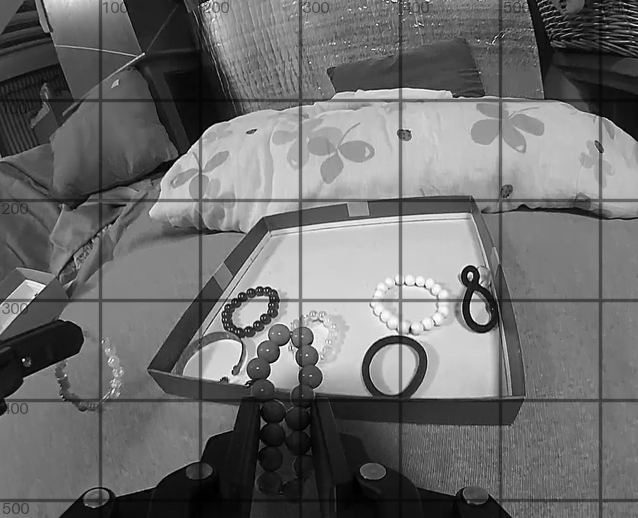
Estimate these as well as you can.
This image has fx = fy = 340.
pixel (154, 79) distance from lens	81.5 centimeters
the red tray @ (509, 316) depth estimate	20.2 centimeters
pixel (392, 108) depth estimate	44.1 centimeters
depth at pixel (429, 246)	33.3 centimeters
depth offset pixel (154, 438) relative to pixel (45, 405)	-5.2 centimeters
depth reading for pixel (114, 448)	20.0 centimeters
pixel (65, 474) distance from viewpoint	17.9 centimeters
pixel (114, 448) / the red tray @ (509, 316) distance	31.4 centimeters
